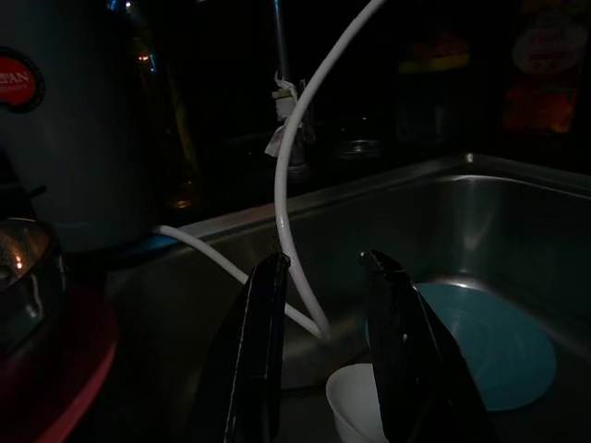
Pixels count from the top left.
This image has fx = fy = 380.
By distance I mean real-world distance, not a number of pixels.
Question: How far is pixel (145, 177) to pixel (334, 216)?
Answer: 8.5 inches

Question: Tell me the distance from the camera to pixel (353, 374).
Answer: 16.2 inches

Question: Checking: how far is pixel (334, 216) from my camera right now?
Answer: 18.1 inches

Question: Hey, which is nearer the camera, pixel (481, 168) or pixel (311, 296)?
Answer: Pixel (311, 296)

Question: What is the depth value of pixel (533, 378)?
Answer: 16.0 inches

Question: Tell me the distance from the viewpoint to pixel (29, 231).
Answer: 8.1 inches

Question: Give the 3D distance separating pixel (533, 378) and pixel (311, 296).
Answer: 11.2 inches

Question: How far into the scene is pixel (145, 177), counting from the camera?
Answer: 14.8 inches

